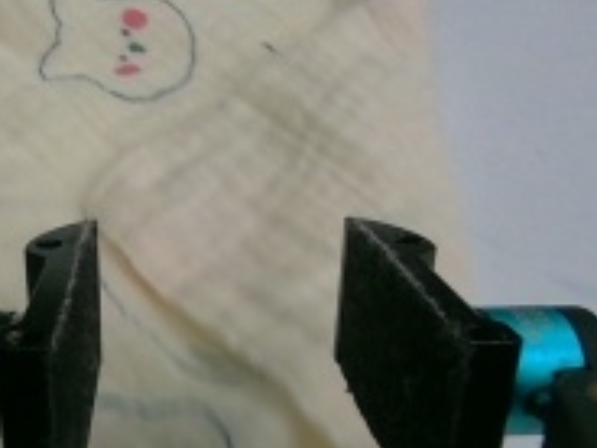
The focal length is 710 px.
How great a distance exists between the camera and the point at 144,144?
8.24 inches

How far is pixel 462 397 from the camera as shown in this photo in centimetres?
7.4

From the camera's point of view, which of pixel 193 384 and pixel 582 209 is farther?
pixel 582 209

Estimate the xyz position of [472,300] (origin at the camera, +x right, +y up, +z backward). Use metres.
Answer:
(0.044, -0.020, -0.198)

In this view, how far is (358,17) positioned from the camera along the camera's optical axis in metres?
0.260

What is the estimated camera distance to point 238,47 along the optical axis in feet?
0.810

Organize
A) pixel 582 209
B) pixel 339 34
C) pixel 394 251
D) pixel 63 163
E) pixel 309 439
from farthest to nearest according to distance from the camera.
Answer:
pixel 339 34, pixel 582 209, pixel 63 163, pixel 309 439, pixel 394 251

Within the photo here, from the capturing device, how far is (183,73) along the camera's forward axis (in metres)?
0.233

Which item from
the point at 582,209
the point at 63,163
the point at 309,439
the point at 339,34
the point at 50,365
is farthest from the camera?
the point at 339,34

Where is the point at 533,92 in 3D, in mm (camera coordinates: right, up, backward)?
(76, 44, -259)

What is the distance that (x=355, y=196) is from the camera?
0.681ft

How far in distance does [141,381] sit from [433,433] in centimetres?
9.0

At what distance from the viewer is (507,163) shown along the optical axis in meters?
0.234

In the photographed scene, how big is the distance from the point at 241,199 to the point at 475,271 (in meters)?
0.066

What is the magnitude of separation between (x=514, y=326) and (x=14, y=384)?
53 millimetres

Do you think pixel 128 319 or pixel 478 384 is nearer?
pixel 478 384

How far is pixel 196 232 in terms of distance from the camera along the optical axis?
0.187 m

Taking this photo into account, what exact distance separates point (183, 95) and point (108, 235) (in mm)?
64

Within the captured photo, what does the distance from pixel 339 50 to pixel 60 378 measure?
194mm

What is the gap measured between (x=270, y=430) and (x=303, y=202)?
0.070m

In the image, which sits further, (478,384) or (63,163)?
(63,163)

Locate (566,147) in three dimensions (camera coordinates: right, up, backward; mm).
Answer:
(82, 24, -244)

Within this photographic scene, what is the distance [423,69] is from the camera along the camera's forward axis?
0.829 ft
